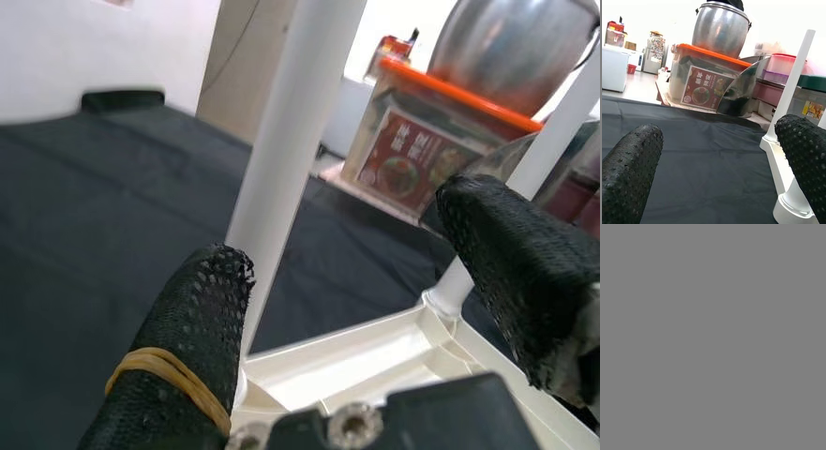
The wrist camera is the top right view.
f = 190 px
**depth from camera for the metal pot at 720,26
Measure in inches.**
about 37.0 in

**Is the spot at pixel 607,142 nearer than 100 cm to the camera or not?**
yes

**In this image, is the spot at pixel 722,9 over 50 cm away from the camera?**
yes

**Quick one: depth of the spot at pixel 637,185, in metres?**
about 0.066 m

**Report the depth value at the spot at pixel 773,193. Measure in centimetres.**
about 41.1 cm

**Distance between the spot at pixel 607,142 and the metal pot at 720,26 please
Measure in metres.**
about 0.764 m

